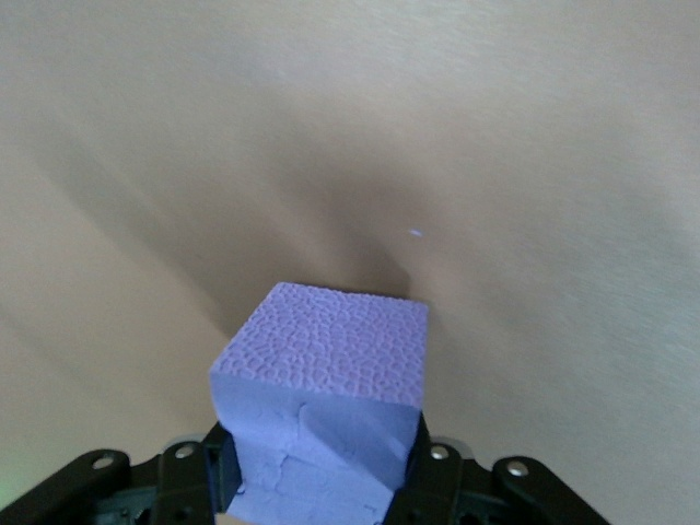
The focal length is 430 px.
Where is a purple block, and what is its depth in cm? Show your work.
Position in the image: (317, 382)
Endpoints: (214, 399), (419, 413)
Size in pixels = sqrt((419 - 214)^2 + (413 - 399)^2) = 205 px
Physical size: about 5.9 cm
Depth = focal length * physical size / size in pixels = 430 * 5.9 / 205 = 12.4 cm
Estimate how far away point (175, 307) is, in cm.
20.0
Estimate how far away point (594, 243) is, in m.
0.15
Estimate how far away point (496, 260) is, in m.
0.16
